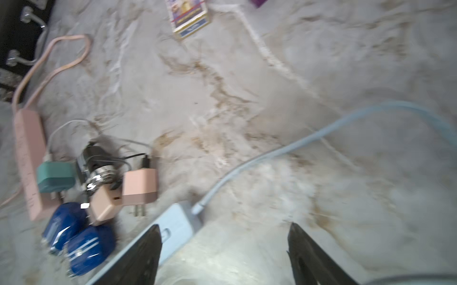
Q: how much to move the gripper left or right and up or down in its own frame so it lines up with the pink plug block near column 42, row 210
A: left by 32.2 centimeters, then down by 13.8 centimeters
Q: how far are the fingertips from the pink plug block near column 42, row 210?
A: around 37.5 centimeters
